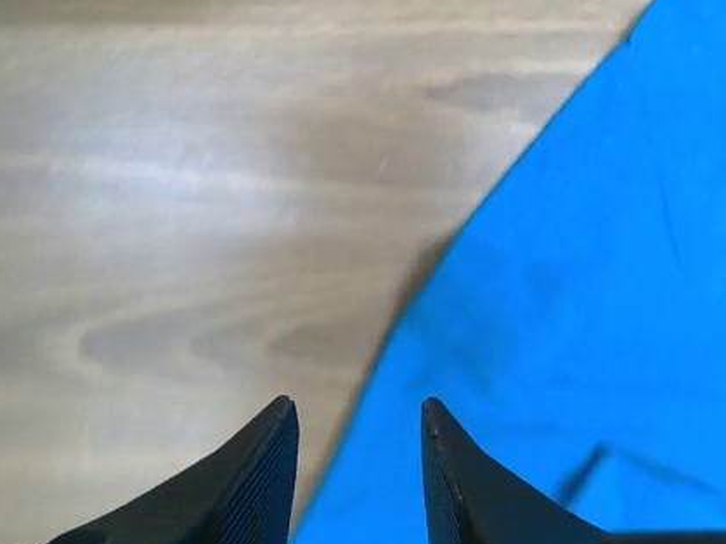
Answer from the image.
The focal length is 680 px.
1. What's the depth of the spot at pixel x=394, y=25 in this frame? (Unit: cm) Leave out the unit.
19.7
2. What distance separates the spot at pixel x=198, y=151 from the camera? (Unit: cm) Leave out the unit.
19.9
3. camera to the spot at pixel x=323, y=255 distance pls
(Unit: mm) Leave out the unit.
206
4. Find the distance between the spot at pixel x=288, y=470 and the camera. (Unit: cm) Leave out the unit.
12.9
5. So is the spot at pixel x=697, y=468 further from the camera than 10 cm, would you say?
Yes.
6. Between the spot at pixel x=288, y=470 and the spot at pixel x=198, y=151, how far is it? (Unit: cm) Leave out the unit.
10.6
